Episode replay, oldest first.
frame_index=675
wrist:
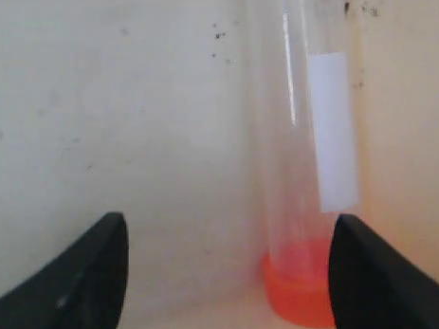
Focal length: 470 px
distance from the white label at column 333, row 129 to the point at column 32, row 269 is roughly 9.5 cm
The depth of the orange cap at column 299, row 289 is 14.5 cm.
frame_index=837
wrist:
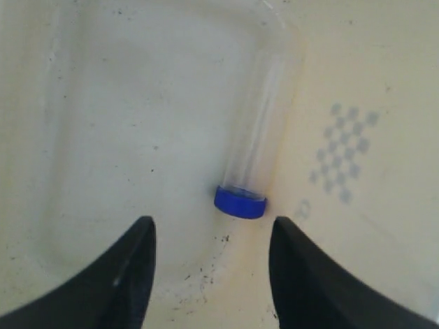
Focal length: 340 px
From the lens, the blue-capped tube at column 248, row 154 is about 24.0 cm away.
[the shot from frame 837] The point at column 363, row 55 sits 16.9 cm from the camera.
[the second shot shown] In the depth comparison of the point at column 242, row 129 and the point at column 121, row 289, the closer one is the point at column 121, row 289.
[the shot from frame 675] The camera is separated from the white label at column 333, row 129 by 14.2 cm.
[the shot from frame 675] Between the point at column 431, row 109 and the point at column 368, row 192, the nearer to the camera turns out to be the point at column 431, row 109.
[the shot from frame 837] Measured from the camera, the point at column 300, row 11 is 20.9 cm away.
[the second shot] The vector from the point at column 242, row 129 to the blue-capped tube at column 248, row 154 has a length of 1.8 cm.
